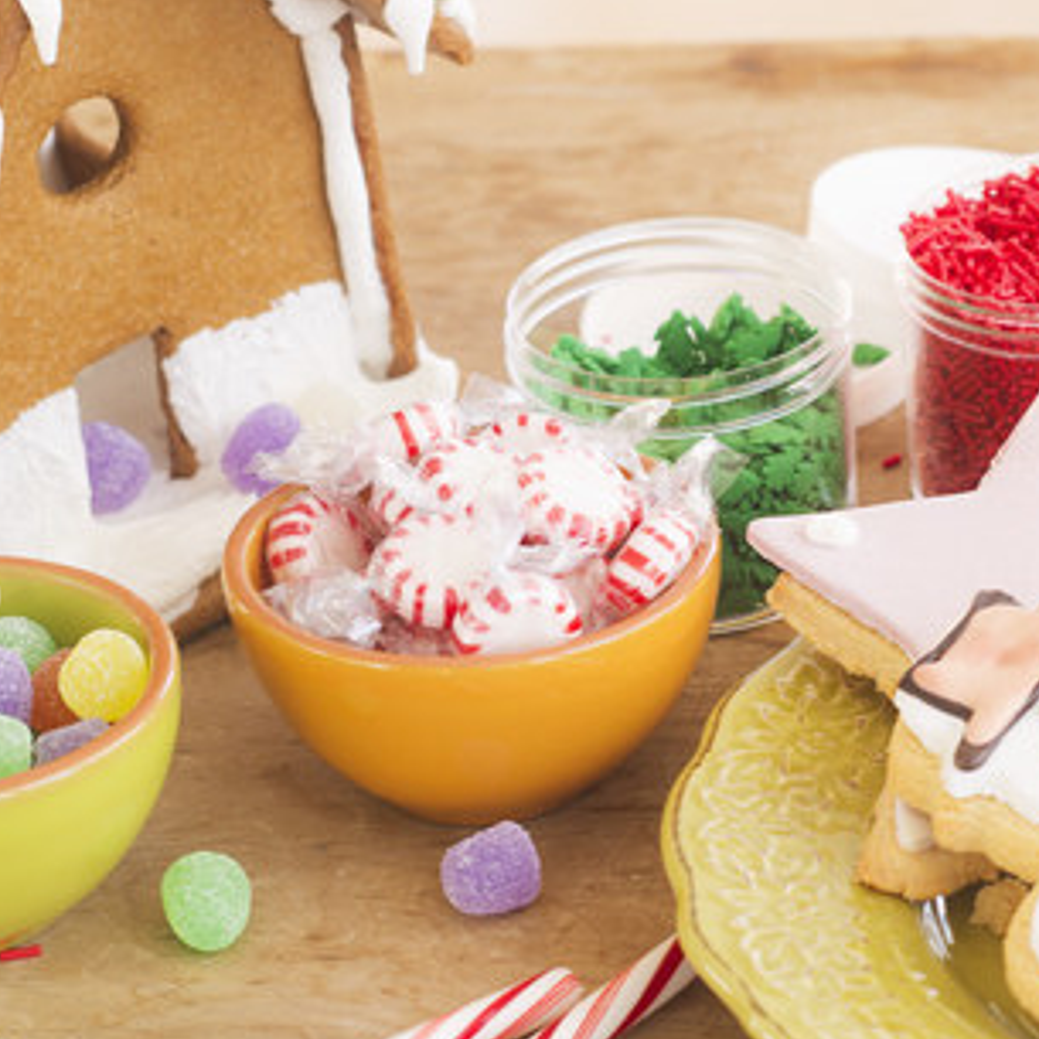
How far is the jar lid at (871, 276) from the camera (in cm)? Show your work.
Endpoints: (990, 149), (857, 427)
True size ≈ 7.4 cm
Size in pixels = sqrt((990 - 857)^2 + (427 - 149)^2) = 308 px
Focal length ≈ 4070 px
Depth = focal length * true size / size in pixels = 4070 * 7.4 / 308 = 97.8 cm
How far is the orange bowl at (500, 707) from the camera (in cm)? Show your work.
Endpoints: (221, 589), (708, 636)
True size ≈ 9.4 cm
Size in pixels = sqrt((708 - 221)^2 + (636 - 589)^2) = 489 px
Depth = focal length * true size / size in pixels = 4070 * 9.4 / 489 = 78.2 cm
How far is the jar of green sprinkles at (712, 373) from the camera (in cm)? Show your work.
Endpoints: (720, 219), (720, 632)
True size ≈ 8.8 cm
Size in pixels = 632 - 219 = 413 px
Depth = focal length * true size / size in pixels = 4070 * 8.8 / 413 = 86.7 cm
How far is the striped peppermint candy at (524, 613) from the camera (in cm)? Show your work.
Endpoints: (450, 627), (580, 610)
True size ≈ 2.5 cm
Size in pixels = sqrt((580 - 450)^2 + (627 - 610)^2) = 131 px
Depth = focal length * true size / size in pixels = 4070 * 2.5 / 131 = 77.7 cm
